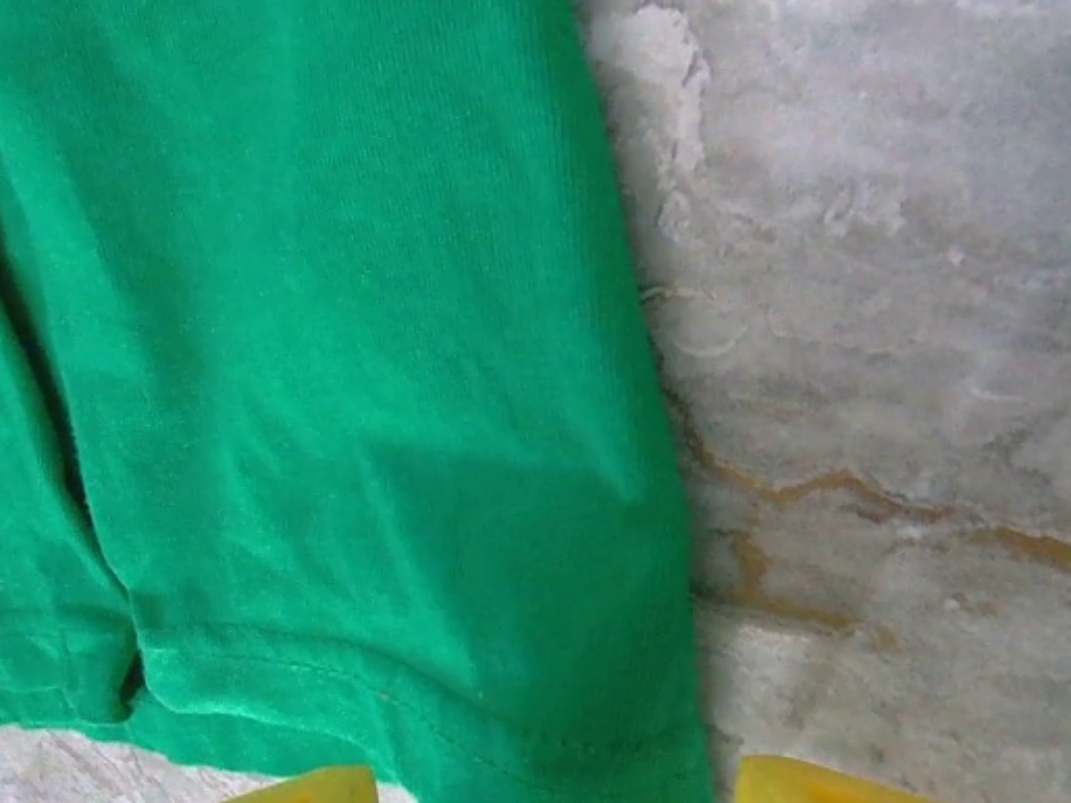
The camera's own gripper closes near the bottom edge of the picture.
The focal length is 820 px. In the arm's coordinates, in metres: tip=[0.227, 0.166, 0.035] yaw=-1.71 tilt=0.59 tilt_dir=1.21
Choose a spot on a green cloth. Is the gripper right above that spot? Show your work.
Green cloth: at (279, 475)
Spot straight below the gripper: (613, 739)
Gap right in the picture ≈ -0.061 m
Gap up in the picture ≈ 0.027 m
Picture right, in the arm's axes = (cos(yaw), sin(yaw)) = (cos(-1.71), sin(-1.71)) = (-0.139, -0.990)
Picture up, in the arm's axes = (-sin(yaw), cos(yaw)) = (0.990, -0.139)
Move = gap right · picture right + gap up · picture up = -0.061 · (-0.139, -0.990) + 0.027 · (0.990, -0.139) = (0.035, 0.057) m
New position = tip + move = (0.227, 0.166) + (0.035, 0.057) = (0.262, 0.223) m
Length of the move = √(0.035² + 0.057²) = 0.067 m
Lined up (within 0.02 m)? 0.067 ≥ 0.02, so no
